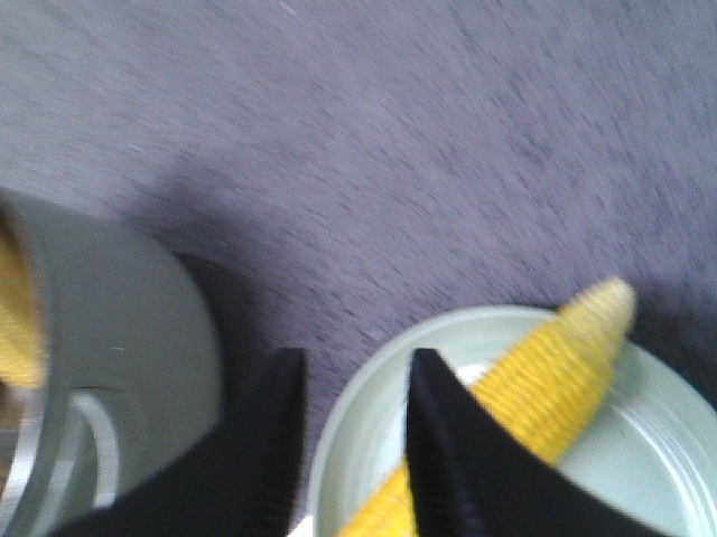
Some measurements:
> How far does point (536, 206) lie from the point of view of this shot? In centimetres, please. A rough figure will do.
31
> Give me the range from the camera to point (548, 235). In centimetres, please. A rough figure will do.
30
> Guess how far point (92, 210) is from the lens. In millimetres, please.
468
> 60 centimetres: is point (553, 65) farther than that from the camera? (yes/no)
no
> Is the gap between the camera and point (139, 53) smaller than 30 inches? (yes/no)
yes
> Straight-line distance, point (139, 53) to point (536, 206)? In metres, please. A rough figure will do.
0.39
